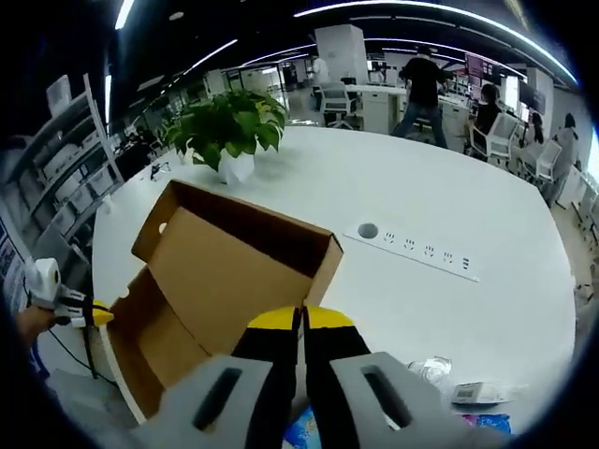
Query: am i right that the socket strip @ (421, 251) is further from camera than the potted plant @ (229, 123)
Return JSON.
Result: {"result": false}
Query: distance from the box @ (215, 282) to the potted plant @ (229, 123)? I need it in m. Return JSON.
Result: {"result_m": 0.429}
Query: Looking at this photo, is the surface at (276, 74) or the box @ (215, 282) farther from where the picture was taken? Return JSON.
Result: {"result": "surface at (276, 74)"}
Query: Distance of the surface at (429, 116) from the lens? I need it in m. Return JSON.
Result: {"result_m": 1.828}
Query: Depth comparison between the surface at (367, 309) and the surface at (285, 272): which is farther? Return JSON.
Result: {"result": "surface at (367, 309)"}
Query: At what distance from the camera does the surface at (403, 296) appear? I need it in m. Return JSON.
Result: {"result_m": 0.259}
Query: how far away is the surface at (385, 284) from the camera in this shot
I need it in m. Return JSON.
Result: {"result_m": 0.281}
